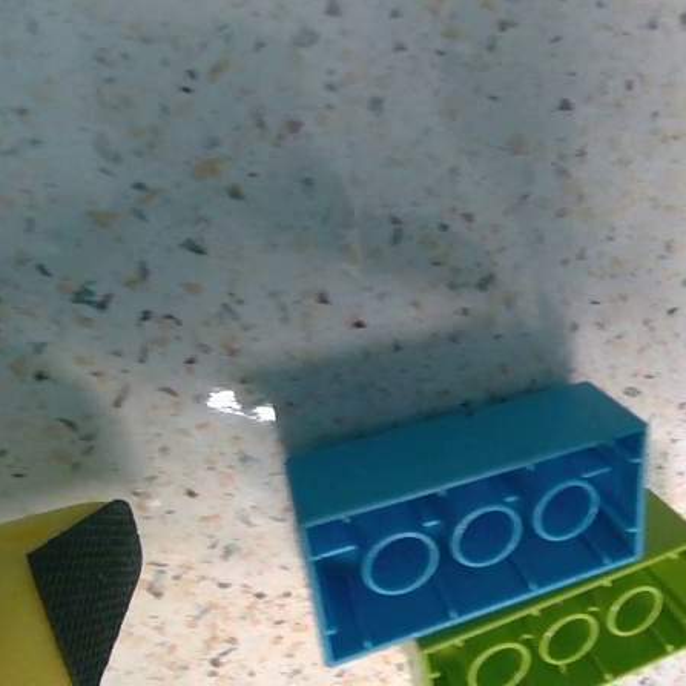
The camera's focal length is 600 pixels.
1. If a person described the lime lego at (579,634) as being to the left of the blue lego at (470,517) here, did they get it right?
no
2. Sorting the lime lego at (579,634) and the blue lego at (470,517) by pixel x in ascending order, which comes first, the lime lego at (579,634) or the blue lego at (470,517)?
the blue lego
